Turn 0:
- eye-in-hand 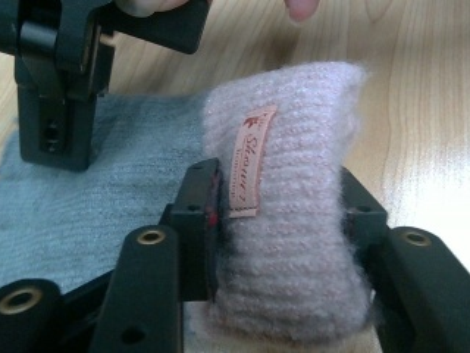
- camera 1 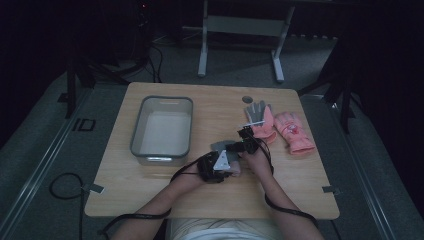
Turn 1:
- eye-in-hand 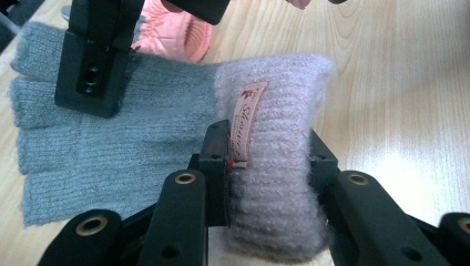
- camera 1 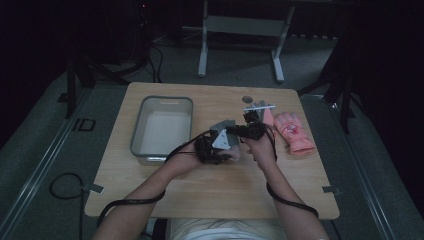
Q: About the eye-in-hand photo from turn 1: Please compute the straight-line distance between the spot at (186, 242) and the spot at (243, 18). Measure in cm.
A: 28.9
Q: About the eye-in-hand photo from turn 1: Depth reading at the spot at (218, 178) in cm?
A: 7.5
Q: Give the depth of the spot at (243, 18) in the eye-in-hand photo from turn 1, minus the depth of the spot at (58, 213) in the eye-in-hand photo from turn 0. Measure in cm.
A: 16.0
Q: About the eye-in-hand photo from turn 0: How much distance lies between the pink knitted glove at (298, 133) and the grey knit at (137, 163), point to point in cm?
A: 7.3
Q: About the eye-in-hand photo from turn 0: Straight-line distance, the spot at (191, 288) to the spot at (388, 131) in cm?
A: 10.1
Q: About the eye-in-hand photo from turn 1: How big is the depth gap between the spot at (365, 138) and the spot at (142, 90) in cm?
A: 6.2
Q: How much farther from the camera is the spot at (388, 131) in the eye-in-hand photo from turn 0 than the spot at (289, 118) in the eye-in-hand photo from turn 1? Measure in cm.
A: 4.6
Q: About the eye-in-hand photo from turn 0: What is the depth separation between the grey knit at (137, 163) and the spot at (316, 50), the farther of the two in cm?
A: 2.8
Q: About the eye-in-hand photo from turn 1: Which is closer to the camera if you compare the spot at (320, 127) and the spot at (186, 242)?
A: spot at (186, 242)
